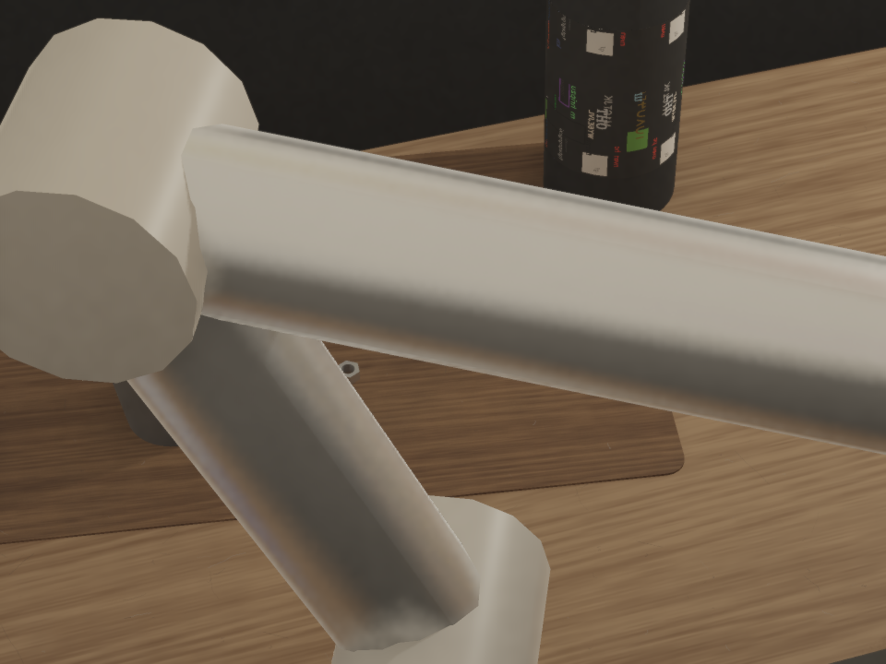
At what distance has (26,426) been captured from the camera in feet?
3.71

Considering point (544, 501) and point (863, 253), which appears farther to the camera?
point (544, 501)

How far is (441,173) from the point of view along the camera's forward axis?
2.131 feet

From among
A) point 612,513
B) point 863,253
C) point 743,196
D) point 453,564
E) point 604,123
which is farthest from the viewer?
point 743,196

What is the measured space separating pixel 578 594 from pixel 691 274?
43.6 centimetres

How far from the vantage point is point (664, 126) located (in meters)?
1.21

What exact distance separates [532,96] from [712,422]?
618 millimetres

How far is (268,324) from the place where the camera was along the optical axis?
650 mm

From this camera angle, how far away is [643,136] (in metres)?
1.20

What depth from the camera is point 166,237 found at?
61.2 cm

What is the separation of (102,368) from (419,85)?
1.01 metres

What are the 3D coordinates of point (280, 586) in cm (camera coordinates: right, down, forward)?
(-8.9, 13.9, 104.2)

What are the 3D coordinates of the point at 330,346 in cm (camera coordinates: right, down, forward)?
(-6.9, 0.9, 117.2)

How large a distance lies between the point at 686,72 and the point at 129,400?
0.78m

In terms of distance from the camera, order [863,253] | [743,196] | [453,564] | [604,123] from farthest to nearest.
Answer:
[743,196]
[604,123]
[453,564]
[863,253]

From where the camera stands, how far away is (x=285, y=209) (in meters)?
0.63

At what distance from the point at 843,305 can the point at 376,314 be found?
6.08 inches

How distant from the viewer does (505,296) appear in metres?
0.63

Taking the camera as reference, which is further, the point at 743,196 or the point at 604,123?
the point at 743,196

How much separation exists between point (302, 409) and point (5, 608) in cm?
40.4

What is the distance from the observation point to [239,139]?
0.65 meters

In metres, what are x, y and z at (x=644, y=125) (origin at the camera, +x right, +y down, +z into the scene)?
(0.126, -0.129, 1.192)
